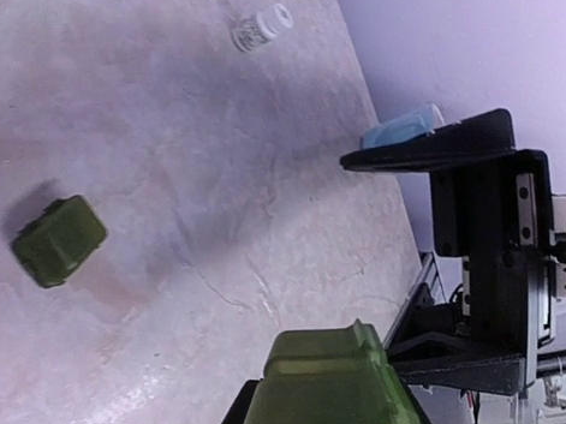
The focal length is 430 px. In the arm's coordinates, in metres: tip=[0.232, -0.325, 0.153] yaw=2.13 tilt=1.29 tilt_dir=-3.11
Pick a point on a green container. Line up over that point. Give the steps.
Green container: at (339, 417)
Where the gripper would land: (54, 380)
Error right in the image ≈ -0.027 m, after correcting for the viewing angle (in raw pixels, the point is right of the landing spot)
Error up in the image ≈ -0.005 m
Image right, in the arm's axes = (cos(yaw), sin(yaw)) = (cos(2.13), sin(2.13)) = (-0.531, 0.848)
Image up, in the arm's axes = (-sin(yaw), cos(yaw)) = (-0.848, -0.531)
Move = error right * image right + error up * image up = -0.027 * (-0.531, 0.848) + (-0.005) * (-0.848, -0.531) = (0.019, -0.020) m
New position = tip + move = (0.232, -0.325) + (0.019, -0.020) = (0.251, -0.345) m
Length of the move = sqrt(0.019^2 + (-0.020)^2) = 0.028 m
Lined up to begin with (within 0.02 m)? 0.028 >= 0.02, so no
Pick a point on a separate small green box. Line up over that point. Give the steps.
Separate small green box: at (54, 243)
Where the gripper would land: (54, 380)
Error right in the image ≈ -0.021 m
Error up in the image ≈ 0.058 m
Image right, in the arm's axes = (cos(yaw), sin(yaw)) = (cos(2.13), sin(2.13)) = (-0.531, 0.848)
Image up, in the arm's axes = (-sin(yaw), cos(yaw)) = (-0.848, -0.531)
Move = error right * image right + error up * image up = -0.021 * (-0.531, 0.848) + 0.058 * (-0.848, -0.531) = (-0.038, -0.049) m
New position = tip + move = (0.232, -0.325) + (-0.038, -0.049) = (0.194, -0.374) m
Length of the move = sqrt((-0.038)^2 + (-0.049)^2) = 0.062 m
Lined up to begin with (within 0.02 m)? 0.062 >= 0.02, so no
